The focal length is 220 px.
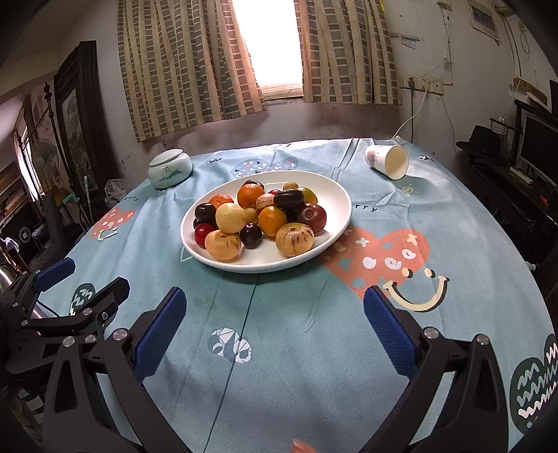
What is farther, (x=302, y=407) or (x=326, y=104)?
(x=326, y=104)

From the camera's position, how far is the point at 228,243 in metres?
0.250

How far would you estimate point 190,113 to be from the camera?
3.102ft

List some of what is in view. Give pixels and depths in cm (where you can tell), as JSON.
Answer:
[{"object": "white plate", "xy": [334, 196], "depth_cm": 33.0}, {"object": "paper cup", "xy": [387, 161], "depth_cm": 36.5}, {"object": "fruits", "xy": [257, 218]}]

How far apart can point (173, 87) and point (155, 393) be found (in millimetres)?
1358

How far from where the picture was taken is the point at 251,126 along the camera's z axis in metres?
1.073

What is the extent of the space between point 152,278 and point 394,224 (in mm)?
358

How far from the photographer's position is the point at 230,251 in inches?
9.86

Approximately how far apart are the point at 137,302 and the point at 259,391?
0.663 ft

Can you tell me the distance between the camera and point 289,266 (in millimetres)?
225

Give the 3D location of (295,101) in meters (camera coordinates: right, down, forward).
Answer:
(0.100, -0.642, 0.951)

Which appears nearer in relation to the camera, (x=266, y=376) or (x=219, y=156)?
(x=266, y=376)

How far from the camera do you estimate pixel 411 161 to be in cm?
42.6

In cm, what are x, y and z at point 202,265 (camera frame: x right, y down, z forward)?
(-10.0, 5.1, 27.7)

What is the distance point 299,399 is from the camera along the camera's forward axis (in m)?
0.130

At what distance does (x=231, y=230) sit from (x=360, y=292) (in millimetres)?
164

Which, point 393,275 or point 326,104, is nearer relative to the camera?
point 393,275

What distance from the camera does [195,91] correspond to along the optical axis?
88.2 cm
